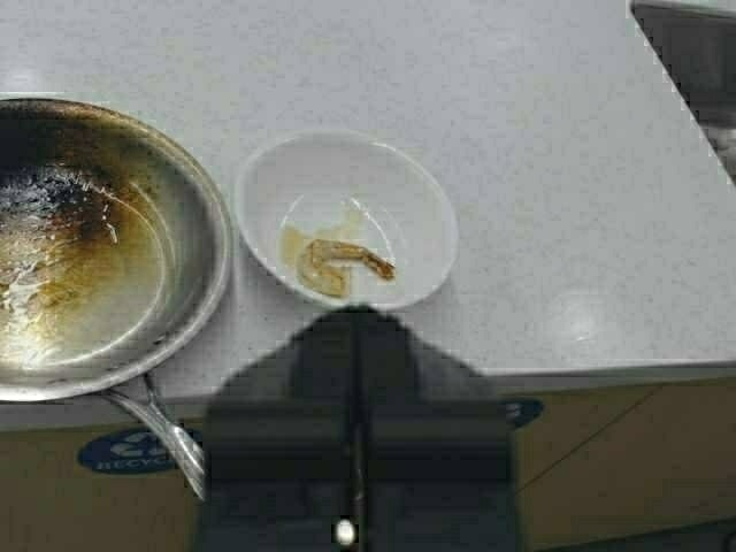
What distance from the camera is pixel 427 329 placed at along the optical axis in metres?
0.540

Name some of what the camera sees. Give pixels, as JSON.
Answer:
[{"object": "pan", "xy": [98, 246]}, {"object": "white bowl", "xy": [346, 173]}]
